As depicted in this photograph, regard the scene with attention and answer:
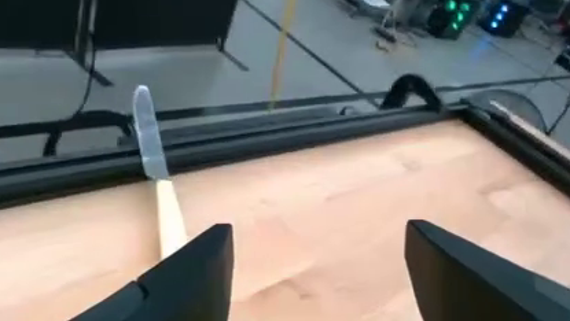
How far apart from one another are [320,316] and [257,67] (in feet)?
8.257

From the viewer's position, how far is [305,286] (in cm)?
30.9

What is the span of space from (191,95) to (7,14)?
83.4 centimetres

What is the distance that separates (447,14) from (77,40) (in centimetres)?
357.2

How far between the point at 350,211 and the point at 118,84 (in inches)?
73.71

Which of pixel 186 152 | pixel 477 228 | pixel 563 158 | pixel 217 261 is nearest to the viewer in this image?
pixel 217 261

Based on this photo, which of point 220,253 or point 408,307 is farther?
point 408,307

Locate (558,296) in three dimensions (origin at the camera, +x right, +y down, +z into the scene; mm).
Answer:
(41, 21, 68)

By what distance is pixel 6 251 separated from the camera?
0.810 feet

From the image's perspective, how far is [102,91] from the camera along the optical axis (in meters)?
1.943

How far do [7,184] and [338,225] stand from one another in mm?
242

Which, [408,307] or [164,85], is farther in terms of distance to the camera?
[164,85]

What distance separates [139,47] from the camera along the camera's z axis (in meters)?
2.317

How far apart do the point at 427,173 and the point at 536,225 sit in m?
0.132

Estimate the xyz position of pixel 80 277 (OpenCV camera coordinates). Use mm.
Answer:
(-117, 67, 251)

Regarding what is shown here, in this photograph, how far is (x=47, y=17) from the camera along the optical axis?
188.0 centimetres

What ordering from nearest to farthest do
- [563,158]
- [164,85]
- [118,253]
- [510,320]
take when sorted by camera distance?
[510,320] → [118,253] → [563,158] → [164,85]

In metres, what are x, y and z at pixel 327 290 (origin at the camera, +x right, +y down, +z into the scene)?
(0.030, 0.091, 0.313)

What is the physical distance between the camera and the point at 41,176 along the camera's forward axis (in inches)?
10.94

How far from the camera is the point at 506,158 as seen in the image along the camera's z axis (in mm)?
629

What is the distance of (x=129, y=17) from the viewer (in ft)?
7.112

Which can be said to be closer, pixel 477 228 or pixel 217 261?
pixel 217 261

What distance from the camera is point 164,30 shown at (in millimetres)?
2355
